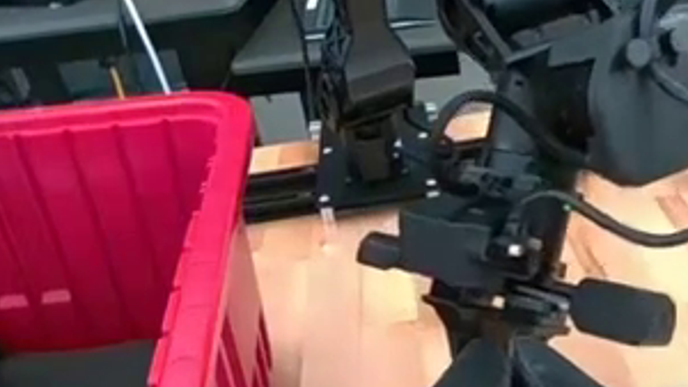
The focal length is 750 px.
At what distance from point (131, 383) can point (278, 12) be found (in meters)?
0.717

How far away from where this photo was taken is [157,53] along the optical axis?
3.450ft

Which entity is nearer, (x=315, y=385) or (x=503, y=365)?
(x=503, y=365)

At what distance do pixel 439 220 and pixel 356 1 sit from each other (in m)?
0.322

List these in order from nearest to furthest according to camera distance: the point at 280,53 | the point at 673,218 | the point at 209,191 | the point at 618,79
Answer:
the point at 618,79 < the point at 209,191 < the point at 673,218 < the point at 280,53

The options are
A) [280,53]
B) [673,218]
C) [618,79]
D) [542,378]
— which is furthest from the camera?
[280,53]

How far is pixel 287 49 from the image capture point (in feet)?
3.302

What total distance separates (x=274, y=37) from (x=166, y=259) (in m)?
0.549

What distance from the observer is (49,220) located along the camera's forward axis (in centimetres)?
54.7

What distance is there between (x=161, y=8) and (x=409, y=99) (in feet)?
1.569

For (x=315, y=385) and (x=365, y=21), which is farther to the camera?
(x=365, y=21)

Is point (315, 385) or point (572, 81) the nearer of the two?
point (572, 81)

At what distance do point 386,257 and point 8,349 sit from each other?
13.11 inches

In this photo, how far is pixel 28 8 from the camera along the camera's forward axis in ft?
3.742

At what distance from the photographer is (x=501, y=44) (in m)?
0.386

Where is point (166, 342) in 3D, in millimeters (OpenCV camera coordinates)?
(-72, 61, 309)

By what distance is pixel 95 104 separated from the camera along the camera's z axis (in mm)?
523

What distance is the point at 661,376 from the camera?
19.25 inches

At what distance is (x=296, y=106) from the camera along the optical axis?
1.014m

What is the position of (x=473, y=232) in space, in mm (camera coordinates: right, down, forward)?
(64, 19, 360)

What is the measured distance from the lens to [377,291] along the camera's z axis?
63.8 cm

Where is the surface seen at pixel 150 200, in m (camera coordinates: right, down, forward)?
(-0.134, 0.006, 0.540)

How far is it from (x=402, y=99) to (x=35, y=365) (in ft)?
1.260
